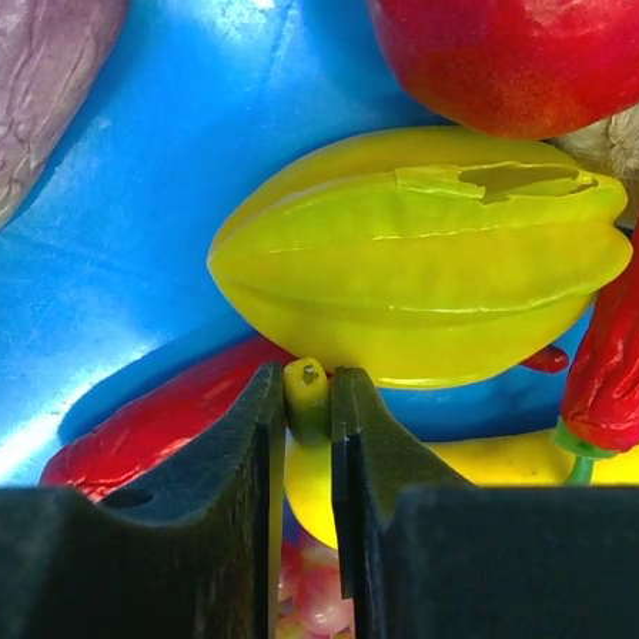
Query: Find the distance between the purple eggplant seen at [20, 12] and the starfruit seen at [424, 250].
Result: ~8.9 centimetres
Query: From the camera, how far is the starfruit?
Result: ~13.4 centimetres
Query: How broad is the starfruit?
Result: ~6.1 centimetres
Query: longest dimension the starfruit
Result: ~9.6 centimetres
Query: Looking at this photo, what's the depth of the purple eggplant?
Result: ~11.1 centimetres
